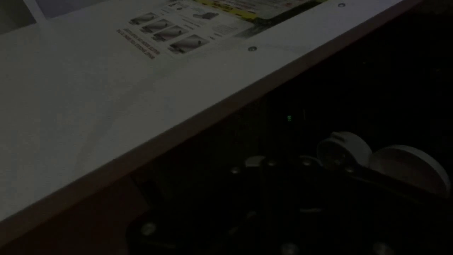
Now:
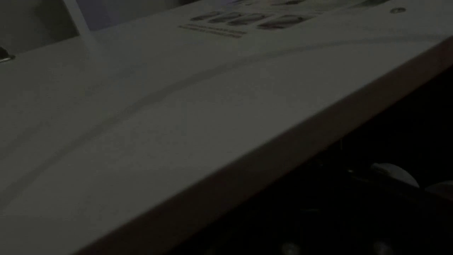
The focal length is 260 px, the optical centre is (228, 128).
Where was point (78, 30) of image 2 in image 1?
[33, 17]
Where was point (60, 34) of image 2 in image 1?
[21, 18]
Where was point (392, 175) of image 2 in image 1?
[348, 142]
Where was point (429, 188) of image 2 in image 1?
[378, 152]
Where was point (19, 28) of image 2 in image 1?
out of view
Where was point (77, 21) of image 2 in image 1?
[32, 9]
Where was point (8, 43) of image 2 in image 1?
out of view
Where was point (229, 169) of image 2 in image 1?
on the gripper
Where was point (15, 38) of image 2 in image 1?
out of view
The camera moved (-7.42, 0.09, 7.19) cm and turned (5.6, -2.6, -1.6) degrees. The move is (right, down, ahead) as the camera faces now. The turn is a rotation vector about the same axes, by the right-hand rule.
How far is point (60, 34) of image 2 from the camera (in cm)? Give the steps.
Match in image 1: (21, 18)
Lens distortion: small
Corrected for the turn = (21, 18) rotated by (-5.6, 2.6, 1.6) degrees = (49, 45)
Parallax in x = 49 - 60 = -11 px
Pixels from centre = 49 - 228 = -179 px
Depth = (focal length * move right - pixels from centre * move ahead) / parallax = (260 * (-7.42) - (-179) * 7.19) / (-11) = (-1929.2 - (-1287.01)) / (-11) = -642.19 / (-11) = 58.4 cm
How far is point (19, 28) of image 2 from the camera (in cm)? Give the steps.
Match in image 1: out of view, so can't triangulate
Depth ~ 53.6 cm
